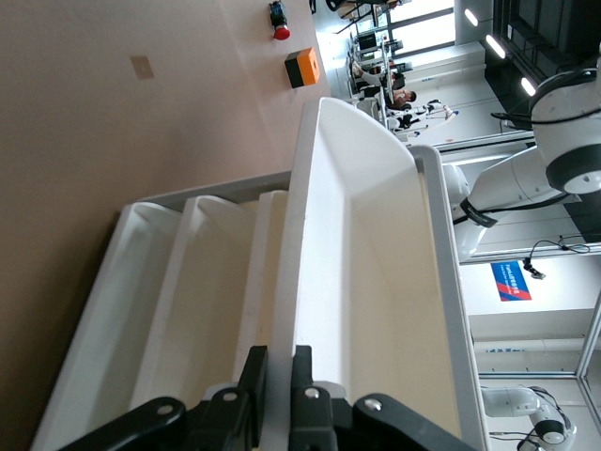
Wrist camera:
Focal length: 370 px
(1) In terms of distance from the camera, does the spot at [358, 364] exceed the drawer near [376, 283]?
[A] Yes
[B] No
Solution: [B] No
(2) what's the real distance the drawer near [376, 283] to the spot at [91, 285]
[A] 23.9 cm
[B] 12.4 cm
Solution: [A] 23.9 cm
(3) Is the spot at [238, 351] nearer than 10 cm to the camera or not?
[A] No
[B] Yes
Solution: [A] No
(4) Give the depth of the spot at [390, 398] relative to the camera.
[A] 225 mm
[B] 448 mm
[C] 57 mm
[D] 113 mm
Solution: [D] 113 mm
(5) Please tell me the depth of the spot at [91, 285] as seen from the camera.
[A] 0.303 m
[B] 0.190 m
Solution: [A] 0.303 m
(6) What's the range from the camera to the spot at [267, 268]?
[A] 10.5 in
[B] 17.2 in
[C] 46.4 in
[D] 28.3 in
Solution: [A] 10.5 in
